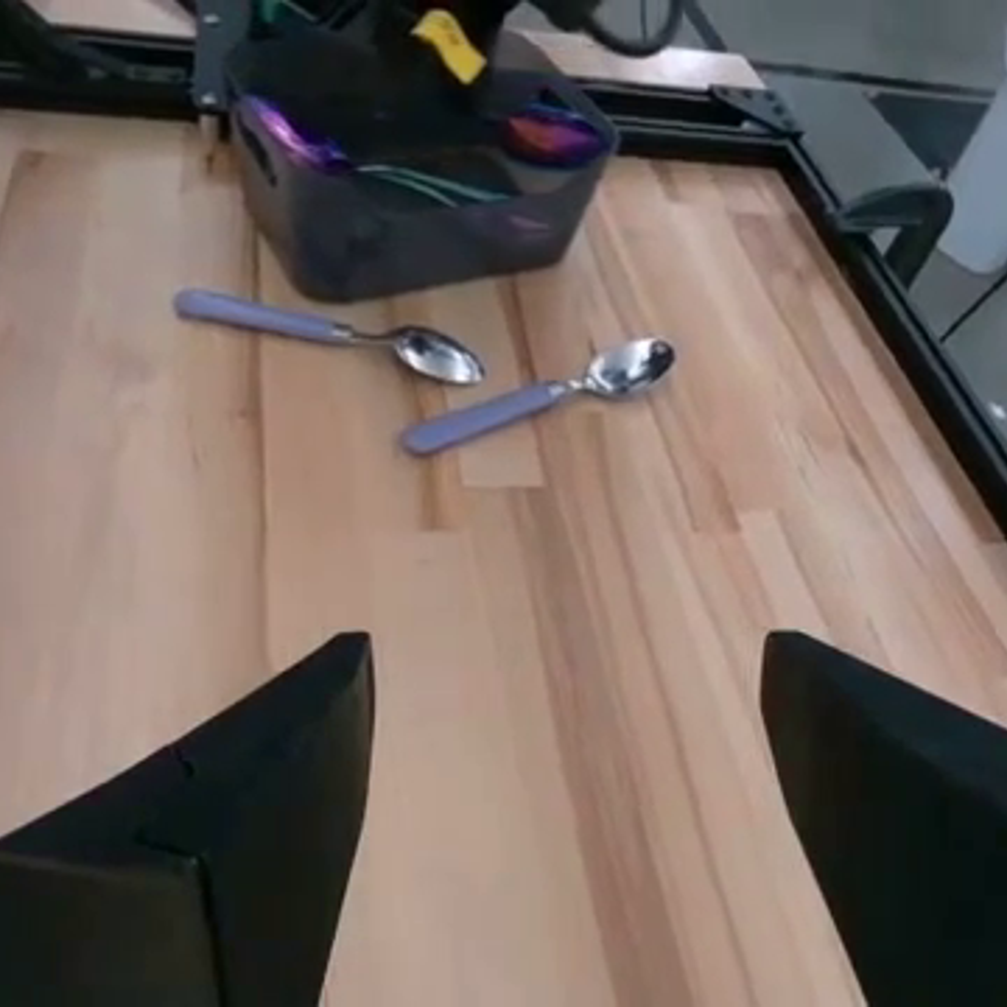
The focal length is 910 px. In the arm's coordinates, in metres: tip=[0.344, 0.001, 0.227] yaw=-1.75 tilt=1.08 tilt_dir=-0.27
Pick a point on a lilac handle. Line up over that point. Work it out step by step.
Lilac handle: pixel (443, 432)
Spot straight below the gripper: below the image
Gap right in the image ≈ 0.001 m
Gap up in the image ≈ 0.270 m
Image right, in the arm's axes = (cos(yaw), sin(yaw)) = (cos(-1.75), sin(-1.75)) = (-0.178, -0.984)
Image up, in the arm's axes = (-sin(yaw), cos(yaw)) = (0.984, -0.178)
Move = gap right × image right + gap up × image up = 0.001 × (-0.178, -0.984) + 0.270 × (0.984, -0.178) = (0.266, -0.049) m
Goal = tip + move = (0.344, 0.001) + (0.266, -0.049) = (0.610, -0.048) m
Distance to move = √(0.266² + (-0.049)²) = 0.270 m
Lined up to begin with (within 0.02 m)? 0.270 ≥ 0.02, so no
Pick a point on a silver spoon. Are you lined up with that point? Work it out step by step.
Silver spoon: pixel (625, 373)
Spot straight below the gripper: below the image
Gap right in the image ≈ 0.100 m
Gap up in the image ≈ 0.333 m
Image right, in the arm's axes = (cos(yaw), sin(yaw)) = (cos(-1.75), sin(-1.75)) = (-0.178, -0.984)
Image up, in the arm's axes = (-sin(yaw), cos(yaw)) = (0.984, -0.178)
Move = gap right × image right + gap up × image up = 0.100 × (-0.178, -0.984) + 0.333 × (0.984, -0.178) = (0.310, -0.158) m
Goal = tip + move = (0.344, 0.001) + (0.310, -0.158) = (0.654, -0.157) m
Distance to move = √(0.310² + (-0.158)²) = 0.348 m
Lined up (within 0.02 m)? 0.348 ≥ 0.02, so no
